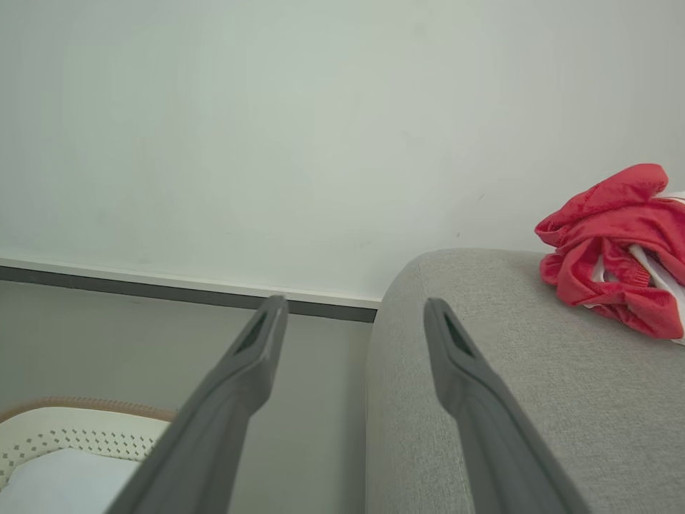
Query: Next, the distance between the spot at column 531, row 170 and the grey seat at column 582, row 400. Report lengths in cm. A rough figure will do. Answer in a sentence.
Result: distance from the spot at column 531, row 170 to the grey seat at column 582, row 400 is roughly 52 cm
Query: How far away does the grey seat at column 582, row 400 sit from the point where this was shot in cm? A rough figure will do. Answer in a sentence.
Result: The distance between the lens and the grey seat at column 582, row 400 is 23 cm.
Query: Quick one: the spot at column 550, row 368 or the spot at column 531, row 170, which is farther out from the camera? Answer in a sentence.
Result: Of the spot at column 531, row 170 and the spot at column 550, row 368, the one farther from the camera is the spot at column 531, row 170.
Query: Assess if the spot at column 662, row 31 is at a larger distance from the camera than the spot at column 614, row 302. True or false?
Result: True
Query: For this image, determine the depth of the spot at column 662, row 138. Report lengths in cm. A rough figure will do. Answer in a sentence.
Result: Seen from the camera, the spot at column 662, row 138 lies at a depth of 59 cm.
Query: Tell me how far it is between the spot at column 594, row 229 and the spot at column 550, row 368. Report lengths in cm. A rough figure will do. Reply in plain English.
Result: Straight-line distance, the spot at column 594, row 229 to the spot at column 550, row 368: 14 cm.
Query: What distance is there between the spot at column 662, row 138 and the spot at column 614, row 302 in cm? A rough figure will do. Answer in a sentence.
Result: The spot at column 662, row 138 and the spot at column 614, row 302 sit about 51 cm from each other.
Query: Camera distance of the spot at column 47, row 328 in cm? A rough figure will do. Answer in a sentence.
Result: From the lens, the spot at column 47, row 328 is about 74 cm away.
